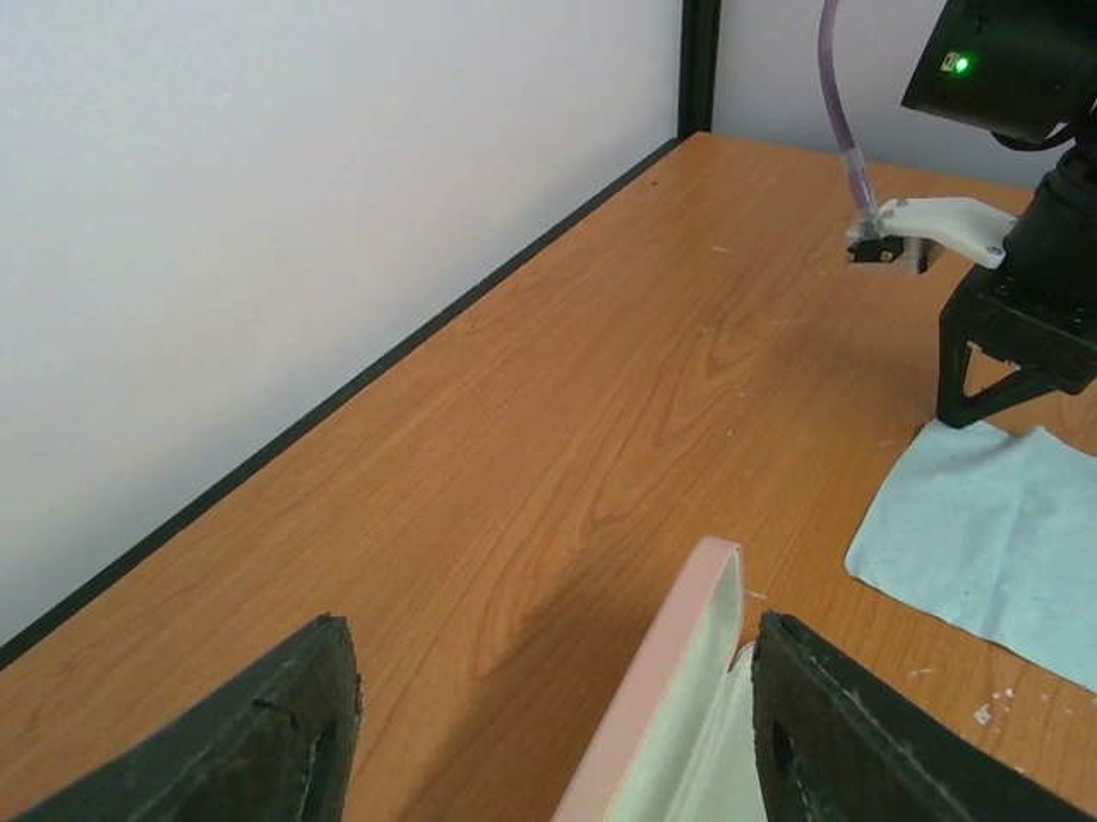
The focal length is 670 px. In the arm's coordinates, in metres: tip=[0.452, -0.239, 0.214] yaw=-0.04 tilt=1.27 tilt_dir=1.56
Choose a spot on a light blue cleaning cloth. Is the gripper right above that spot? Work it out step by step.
Light blue cleaning cloth: pixel (977, 535)
Going straight down, the gripper lands: below the image
Error right in the image ≈ 0.195 m
Error up in the image ≈ 0.161 m
Image right, in the arm's axes = (cos(yaw), sin(yaw)) = (cos(-0.04), sin(-0.04)) = (0.999, -0.040)
Image up, in the arm's axes = (-sin(yaw), cos(yaw)) = (0.040, 0.999)
Move = error right × image right + error up × image up = 0.195 × (0.999, -0.040) + 0.161 × (0.040, 0.999) = (0.201, 0.153) m
Goal = tip + move = (0.452, -0.239) + (0.201, 0.153) = (0.653, -0.086) m
Length of the move = √(0.201² + 0.153²) = 0.253 m
Lined up (within 0.02 m)? 0.253 ≥ 0.02, so no
